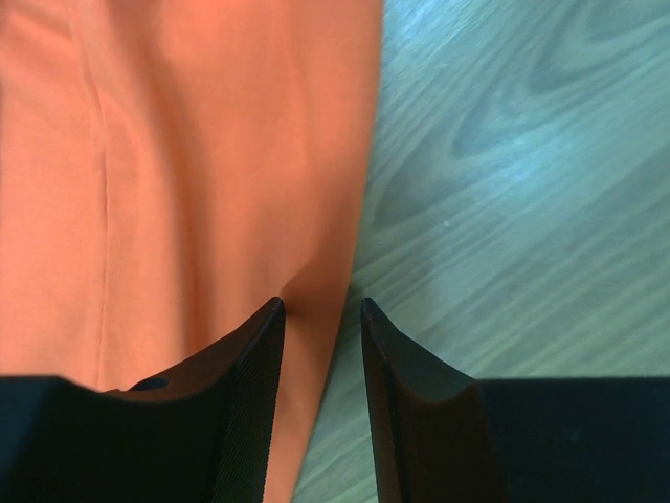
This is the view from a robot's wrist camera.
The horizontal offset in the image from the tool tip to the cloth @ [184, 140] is 4.5 cm left.
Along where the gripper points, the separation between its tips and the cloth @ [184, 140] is 3.6 cm.
